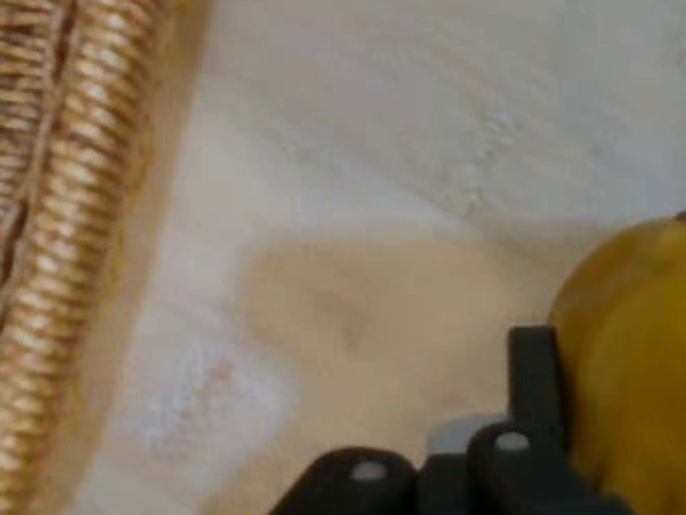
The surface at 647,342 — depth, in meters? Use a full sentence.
Along the camera's viewing axis, the surface at 647,342 is 0.162 m out.

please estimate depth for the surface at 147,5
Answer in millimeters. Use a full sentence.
The z-distance from the camera to the surface at 147,5 is 236 mm.

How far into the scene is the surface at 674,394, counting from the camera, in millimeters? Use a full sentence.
Looking through the camera, the surface at 674,394 is about 157 mm away.

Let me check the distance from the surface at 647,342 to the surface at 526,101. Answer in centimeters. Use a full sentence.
The surface at 647,342 and the surface at 526,101 are 9.5 cm apart.

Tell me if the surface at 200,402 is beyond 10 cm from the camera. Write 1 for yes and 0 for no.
1

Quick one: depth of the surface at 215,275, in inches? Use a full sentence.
In this image, the depth of the surface at 215,275 is roughly 10.1 in.

